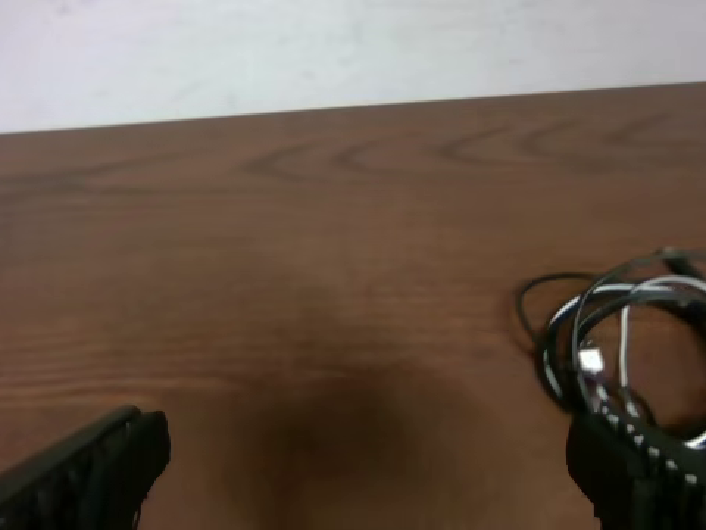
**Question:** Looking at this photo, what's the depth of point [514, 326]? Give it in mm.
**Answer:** About 362 mm.

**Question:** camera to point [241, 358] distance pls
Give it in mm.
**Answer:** 350 mm from the camera.

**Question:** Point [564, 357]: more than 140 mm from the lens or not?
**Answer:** yes

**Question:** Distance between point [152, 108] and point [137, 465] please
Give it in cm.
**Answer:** About 53.0 cm, straight-line.

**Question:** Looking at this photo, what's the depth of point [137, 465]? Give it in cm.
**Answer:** 9.7 cm or so.

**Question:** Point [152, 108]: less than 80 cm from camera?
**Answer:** yes

